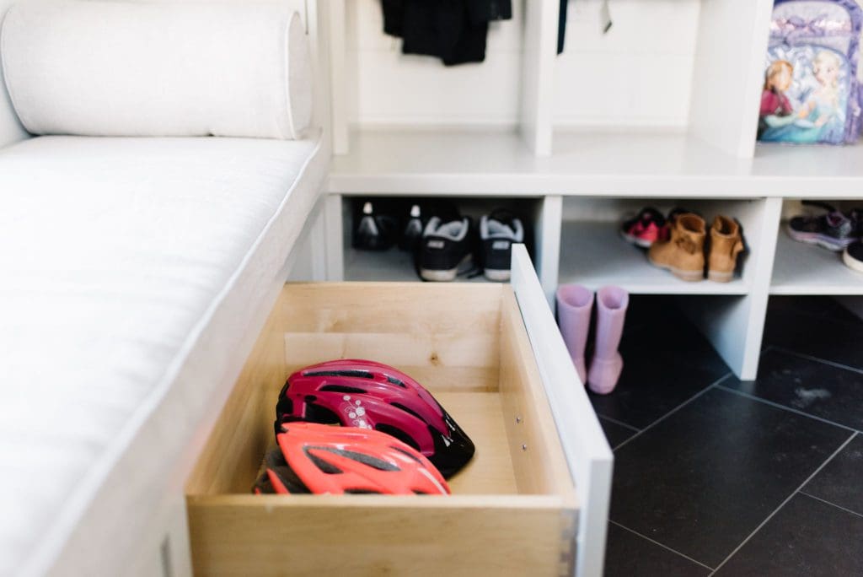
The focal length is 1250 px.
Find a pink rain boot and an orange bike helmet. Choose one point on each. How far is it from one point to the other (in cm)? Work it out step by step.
Pink rain boot: at (608, 339), depth ≈ 235.0 cm
Orange bike helmet: at (345, 463), depth ≈ 165.5 cm
Offset across the image ≈ 46.5 cm
Depth offset = 235.0 - 165.5 = 69.5 cm
Distance = √(offset across the image² + depth offset²) = √(46.5² + 69.5²) = 83.6 cm
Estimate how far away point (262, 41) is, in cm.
204.6
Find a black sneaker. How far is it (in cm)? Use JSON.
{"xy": [499, 243], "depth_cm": 240.6}
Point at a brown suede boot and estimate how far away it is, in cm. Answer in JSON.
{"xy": [724, 249], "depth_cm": 237.6}
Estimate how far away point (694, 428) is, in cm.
224.3
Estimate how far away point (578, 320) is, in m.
2.339
